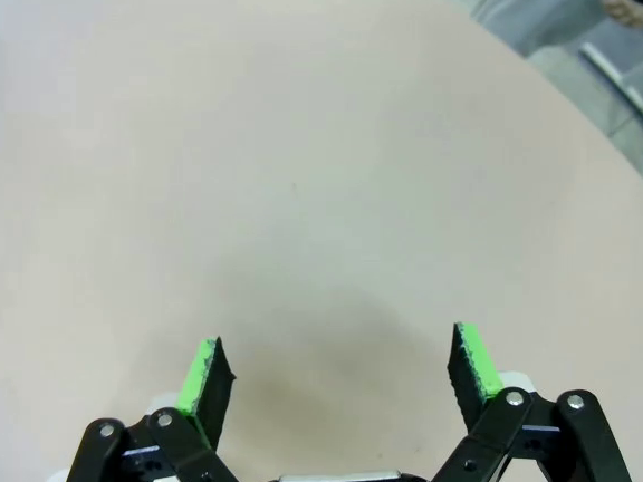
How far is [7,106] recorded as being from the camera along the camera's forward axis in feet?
0.775

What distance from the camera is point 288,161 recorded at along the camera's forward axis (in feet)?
0.841

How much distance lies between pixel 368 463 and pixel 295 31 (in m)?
0.305

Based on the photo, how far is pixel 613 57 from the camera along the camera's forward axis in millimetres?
1255

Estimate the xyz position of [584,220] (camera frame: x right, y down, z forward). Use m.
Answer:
(0.212, -0.017, 0.280)

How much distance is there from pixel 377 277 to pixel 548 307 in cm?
13.7

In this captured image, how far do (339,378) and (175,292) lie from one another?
4.54 inches

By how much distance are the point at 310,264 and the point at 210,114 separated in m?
0.119

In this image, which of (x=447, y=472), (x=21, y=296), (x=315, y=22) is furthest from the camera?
(x=315, y=22)

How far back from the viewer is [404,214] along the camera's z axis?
0.261 meters

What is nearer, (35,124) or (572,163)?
(35,124)

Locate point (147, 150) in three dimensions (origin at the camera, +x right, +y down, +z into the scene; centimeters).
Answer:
(-11.4, -6.0, 24.6)

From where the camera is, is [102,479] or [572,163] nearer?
[102,479]

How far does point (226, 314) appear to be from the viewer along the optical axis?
241 millimetres

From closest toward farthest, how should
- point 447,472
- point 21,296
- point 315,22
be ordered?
1. point 447,472
2. point 21,296
3. point 315,22

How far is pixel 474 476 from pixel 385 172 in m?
0.215

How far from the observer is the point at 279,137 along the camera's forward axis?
0.257 meters

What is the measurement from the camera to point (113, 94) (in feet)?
0.812

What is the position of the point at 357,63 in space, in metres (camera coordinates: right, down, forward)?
(0.026, -0.127, 0.271)

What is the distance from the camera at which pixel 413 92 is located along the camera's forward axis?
0.273 meters

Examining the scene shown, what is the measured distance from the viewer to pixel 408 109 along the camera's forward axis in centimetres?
27.0

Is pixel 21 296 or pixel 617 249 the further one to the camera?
pixel 617 249

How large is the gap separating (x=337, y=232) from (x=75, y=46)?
0.248 metres
